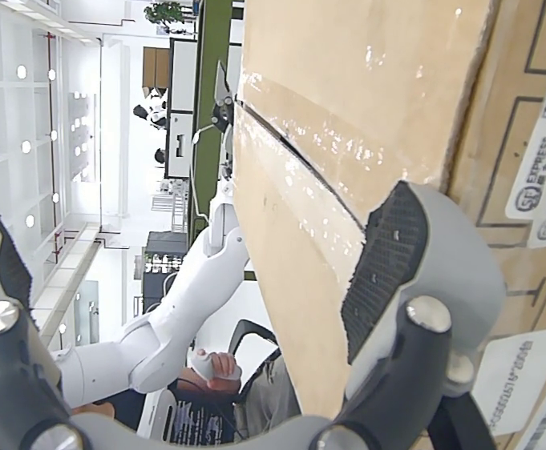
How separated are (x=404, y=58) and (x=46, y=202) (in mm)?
7590

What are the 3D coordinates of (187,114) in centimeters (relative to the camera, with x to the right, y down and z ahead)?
(-43.1, -53.6, 179.9)

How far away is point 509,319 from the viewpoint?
0.119 m

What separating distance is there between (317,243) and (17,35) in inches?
287.65

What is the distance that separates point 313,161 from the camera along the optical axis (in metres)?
0.181

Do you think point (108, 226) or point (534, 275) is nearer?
point (534, 275)

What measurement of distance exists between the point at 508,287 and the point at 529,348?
0.091ft

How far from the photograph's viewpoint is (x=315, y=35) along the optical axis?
0.168 meters

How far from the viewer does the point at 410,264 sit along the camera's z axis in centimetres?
8.5

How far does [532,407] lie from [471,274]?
0.091 m

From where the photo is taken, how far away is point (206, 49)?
0.723 meters

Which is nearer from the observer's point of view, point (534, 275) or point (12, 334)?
point (12, 334)

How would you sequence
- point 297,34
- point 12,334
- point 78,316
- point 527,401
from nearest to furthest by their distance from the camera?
1. point 12,334
2. point 527,401
3. point 297,34
4. point 78,316

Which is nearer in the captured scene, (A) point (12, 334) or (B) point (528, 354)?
(A) point (12, 334)

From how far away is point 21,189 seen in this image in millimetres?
5773

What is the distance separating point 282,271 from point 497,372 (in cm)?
13.3

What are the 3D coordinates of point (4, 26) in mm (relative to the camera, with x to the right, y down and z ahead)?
(-4130, -3041, 5042)

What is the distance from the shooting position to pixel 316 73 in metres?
0.172

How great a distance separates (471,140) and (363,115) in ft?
0.147

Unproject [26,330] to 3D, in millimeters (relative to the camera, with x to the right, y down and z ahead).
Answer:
(-51, 22, 74)

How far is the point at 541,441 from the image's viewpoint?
0.497 feet

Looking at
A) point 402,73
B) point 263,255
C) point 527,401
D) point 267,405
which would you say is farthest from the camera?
point 267,405

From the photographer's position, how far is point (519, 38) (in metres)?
0.084
